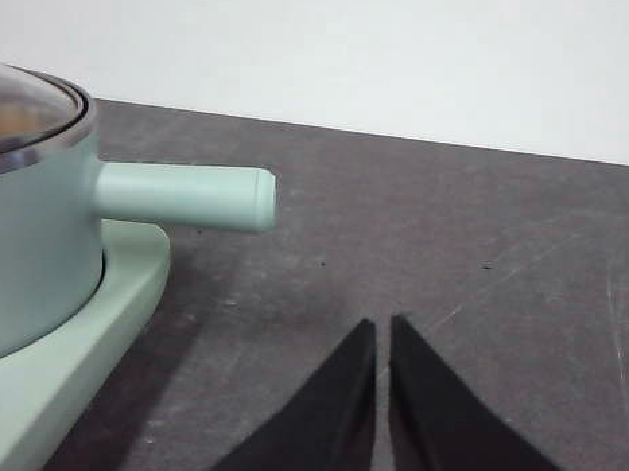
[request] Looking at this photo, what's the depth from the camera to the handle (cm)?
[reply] Around 27.3 cm
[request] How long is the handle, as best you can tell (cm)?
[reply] Around 7.8 cm
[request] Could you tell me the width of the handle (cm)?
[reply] Around 2.7 cm
